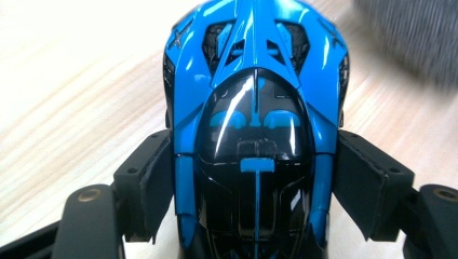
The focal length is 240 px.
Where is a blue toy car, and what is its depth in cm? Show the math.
Location: (256, 53)
Endpoints: (171, 128), (337, 128)
Span in the image = 337 - 171 = 166 px
Actual span ~ 5.7 cm
Distance from the camera = focal length * actual span / span in the image = 240 * 5.7 / 166 = 8.2 cm
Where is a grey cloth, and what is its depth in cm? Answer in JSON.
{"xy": [414, 24], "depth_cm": 15.4}
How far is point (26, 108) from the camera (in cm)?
14.8
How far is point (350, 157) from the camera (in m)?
0.08
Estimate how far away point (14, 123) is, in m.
0.14
